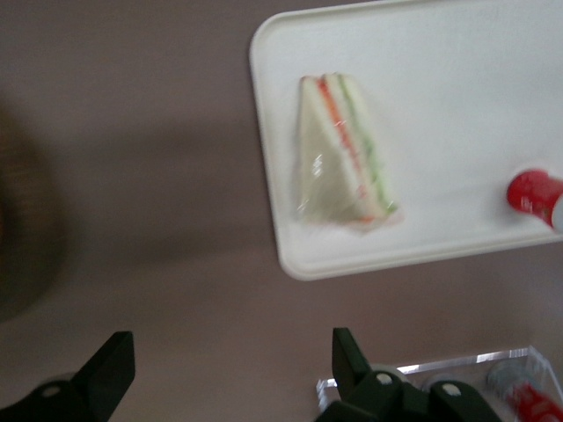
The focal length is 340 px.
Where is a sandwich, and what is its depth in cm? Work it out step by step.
Pixel: (343, 185)
Opposite edges: (347, 76), (347, 223)
Apparent size = 223 - 76 = 147 px
True size ≈ 14.6 cm
Depth = focal length · true size / apparent size = 340 · 14.6 / 147 = 33.8 cm
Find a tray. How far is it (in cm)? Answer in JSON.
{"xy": [460, 79], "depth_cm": 33.1}
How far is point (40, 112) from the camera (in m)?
0.31
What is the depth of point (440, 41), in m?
0.32
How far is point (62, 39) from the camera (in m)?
0.29
